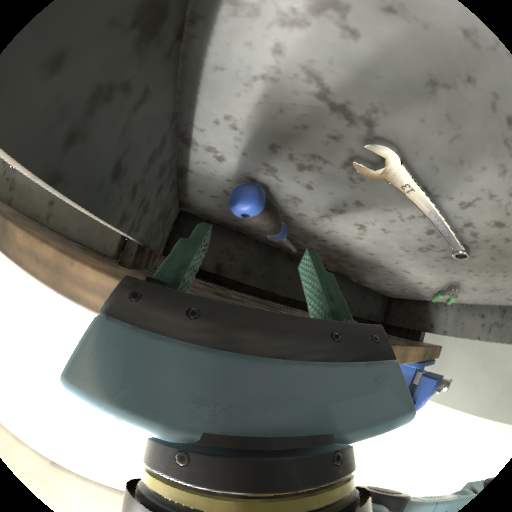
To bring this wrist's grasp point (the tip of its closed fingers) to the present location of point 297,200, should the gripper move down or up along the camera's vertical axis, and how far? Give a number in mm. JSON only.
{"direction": "up", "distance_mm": 45}

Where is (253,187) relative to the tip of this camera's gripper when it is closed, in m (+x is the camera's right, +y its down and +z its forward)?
(-0.003, -0.051, 0.006)

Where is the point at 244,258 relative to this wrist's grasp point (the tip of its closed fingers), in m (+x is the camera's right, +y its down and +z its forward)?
(-0.022, 0.012, 0.203)

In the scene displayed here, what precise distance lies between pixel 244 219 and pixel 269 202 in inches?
1.10

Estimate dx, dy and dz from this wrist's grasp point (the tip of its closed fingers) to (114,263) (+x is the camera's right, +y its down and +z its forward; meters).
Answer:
(-0.158, 0.015, 0.026)

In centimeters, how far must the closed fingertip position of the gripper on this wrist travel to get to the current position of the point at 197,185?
11.4

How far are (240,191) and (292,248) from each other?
0.168 meters

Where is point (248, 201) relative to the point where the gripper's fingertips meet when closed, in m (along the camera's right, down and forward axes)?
(-0.007, -0.038, 0.004)

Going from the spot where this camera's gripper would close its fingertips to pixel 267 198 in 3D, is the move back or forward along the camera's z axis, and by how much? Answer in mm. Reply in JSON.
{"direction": "forward", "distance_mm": 20}

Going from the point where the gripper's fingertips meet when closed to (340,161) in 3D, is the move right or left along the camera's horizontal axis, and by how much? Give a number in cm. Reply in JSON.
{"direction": "right", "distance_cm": 5.2}

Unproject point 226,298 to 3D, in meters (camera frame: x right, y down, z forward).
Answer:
(-0.045, 0.064, 0.290)

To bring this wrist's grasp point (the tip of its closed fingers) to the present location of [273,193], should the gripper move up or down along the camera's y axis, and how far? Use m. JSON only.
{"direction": "up", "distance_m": 0.052}

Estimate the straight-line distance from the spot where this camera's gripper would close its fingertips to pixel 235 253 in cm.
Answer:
20.2

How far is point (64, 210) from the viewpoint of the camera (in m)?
0.144

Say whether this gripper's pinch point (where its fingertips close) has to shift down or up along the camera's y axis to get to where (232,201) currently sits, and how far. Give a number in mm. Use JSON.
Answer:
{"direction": "up", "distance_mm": 40}

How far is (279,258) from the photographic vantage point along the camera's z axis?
1.246 feet

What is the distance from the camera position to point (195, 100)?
0.087 meters

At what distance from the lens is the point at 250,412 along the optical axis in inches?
1.40

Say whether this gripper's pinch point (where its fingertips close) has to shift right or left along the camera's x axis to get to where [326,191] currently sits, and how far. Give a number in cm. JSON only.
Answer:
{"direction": "right", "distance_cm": 5.5}

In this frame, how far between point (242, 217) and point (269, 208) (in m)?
0.026
